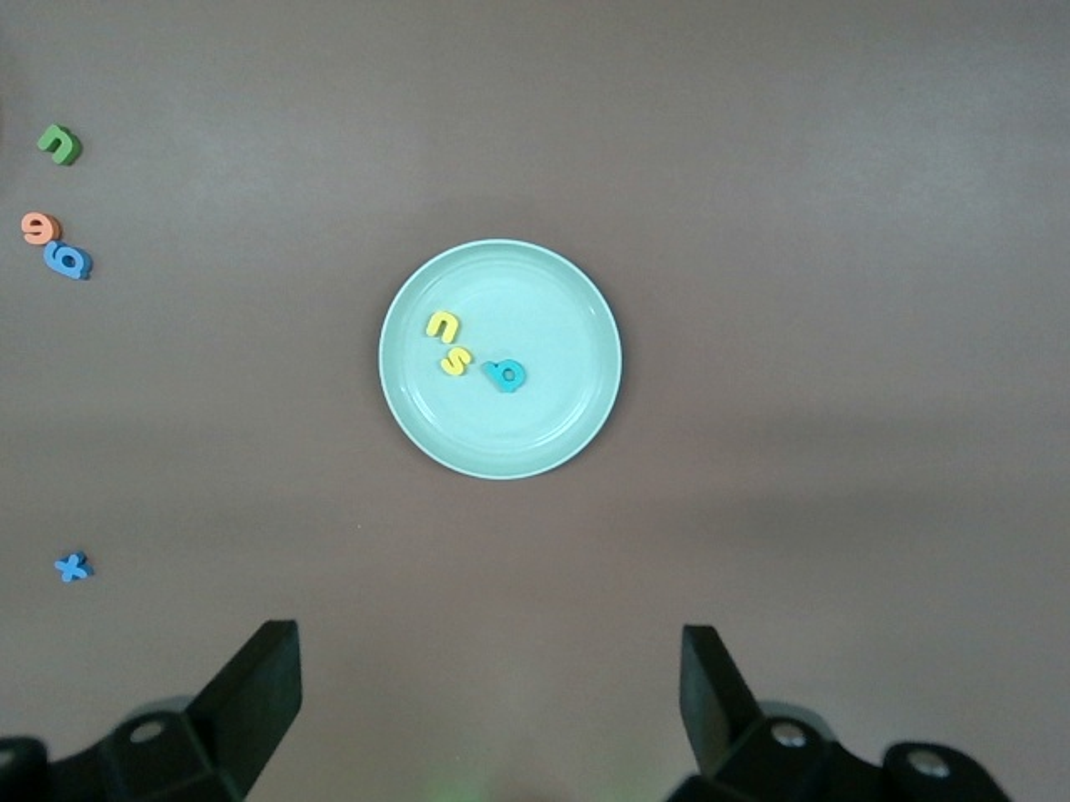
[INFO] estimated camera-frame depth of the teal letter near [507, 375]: 545 millimetres
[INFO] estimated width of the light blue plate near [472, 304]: 198 millimetres
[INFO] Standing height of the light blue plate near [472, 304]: 21 millimetres
